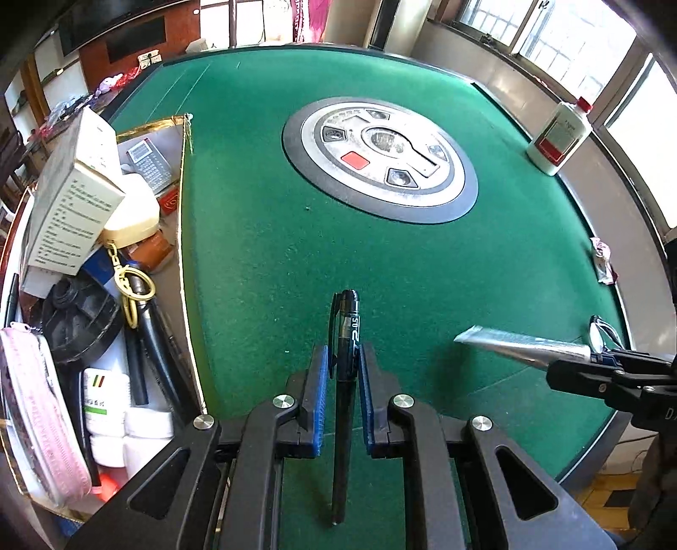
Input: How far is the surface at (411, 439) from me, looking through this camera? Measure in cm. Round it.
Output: I'd say 6 cm.
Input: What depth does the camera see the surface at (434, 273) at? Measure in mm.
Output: Roughly 198 mm.
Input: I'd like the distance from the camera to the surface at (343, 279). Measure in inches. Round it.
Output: Approximately 7 in.
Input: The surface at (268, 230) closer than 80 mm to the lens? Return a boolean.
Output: False
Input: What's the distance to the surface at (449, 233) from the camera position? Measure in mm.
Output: It's about 219 mm away.
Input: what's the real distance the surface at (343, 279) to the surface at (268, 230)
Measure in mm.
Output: The distance is about 68 mm.
